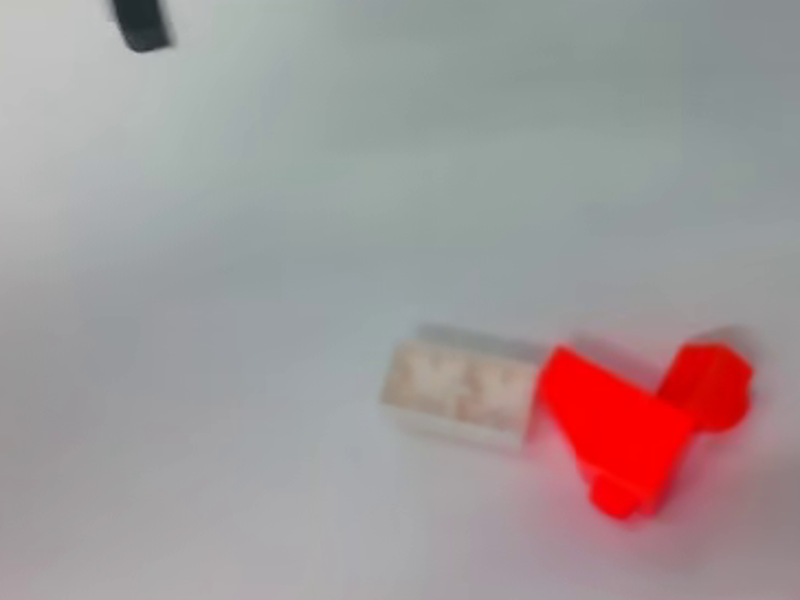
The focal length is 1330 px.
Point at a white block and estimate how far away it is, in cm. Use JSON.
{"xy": [458, 392], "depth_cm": 27.0}
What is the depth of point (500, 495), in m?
0.268
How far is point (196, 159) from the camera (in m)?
0.319
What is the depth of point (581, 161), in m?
0.302
